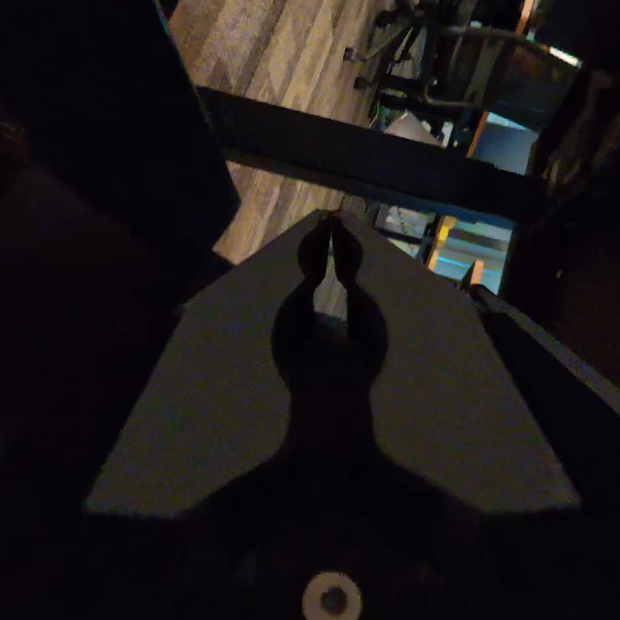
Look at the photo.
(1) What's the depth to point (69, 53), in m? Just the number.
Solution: 0.144
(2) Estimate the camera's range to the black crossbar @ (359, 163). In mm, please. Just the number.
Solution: 668
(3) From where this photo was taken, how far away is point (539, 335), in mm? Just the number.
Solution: 268
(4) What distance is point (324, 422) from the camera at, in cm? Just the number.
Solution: 29.4
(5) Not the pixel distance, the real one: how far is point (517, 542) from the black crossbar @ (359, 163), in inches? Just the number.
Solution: 25.4
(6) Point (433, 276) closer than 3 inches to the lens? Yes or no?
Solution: no
